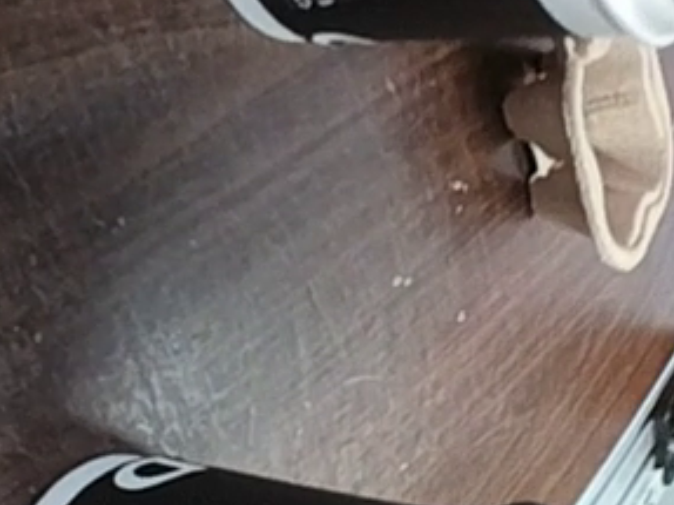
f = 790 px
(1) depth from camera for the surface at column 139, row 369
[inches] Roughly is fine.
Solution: 8 in.
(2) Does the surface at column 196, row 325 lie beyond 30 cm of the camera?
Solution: No.
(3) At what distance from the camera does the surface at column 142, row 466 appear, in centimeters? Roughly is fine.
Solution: 17 cm.
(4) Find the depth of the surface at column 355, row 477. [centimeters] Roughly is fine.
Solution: 26 cm.
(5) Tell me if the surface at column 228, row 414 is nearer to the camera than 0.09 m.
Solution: No.
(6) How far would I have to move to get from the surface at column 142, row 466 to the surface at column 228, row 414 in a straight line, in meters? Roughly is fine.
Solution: 0.05 m.
